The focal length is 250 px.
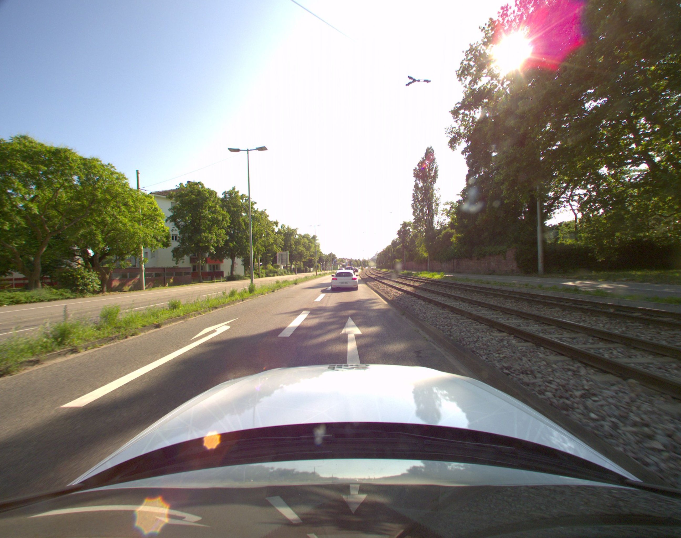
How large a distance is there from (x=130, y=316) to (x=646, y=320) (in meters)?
11.5

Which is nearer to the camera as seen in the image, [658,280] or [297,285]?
[658,280]

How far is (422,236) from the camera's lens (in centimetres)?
4959

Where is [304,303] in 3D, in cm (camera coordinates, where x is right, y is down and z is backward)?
(-168, 145, -1051)

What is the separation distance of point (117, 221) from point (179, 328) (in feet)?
58.4

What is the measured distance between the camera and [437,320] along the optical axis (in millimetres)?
6192

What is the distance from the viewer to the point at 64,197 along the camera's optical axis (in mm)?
18129

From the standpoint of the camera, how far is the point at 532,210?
2490 centimetres

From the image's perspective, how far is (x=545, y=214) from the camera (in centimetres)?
2378

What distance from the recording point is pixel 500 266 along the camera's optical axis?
23.9m

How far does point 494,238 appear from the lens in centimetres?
2481

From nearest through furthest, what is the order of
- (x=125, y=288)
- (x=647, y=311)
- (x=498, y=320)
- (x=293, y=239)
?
(x=498, y=320), (x=647, y=311), (x=125, y=288), (x=293, y=239)

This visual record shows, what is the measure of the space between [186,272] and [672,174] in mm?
41541

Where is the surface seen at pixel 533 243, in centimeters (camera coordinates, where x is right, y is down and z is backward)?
(1841, -228, -2498)

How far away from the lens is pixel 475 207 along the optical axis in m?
29.8

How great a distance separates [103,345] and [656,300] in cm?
1371

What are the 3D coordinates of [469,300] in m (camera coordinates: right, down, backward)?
(4.63, 1.21, -9.48)

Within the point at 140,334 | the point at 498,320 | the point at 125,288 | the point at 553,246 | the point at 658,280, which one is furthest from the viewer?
the point at 125,288

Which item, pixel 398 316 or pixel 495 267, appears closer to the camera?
pixel 398 316

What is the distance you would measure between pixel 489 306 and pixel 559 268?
17592mm

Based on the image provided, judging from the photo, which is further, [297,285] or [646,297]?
[297,285]

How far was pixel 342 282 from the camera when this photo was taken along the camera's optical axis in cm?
1614

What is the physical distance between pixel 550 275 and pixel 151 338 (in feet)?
70.8
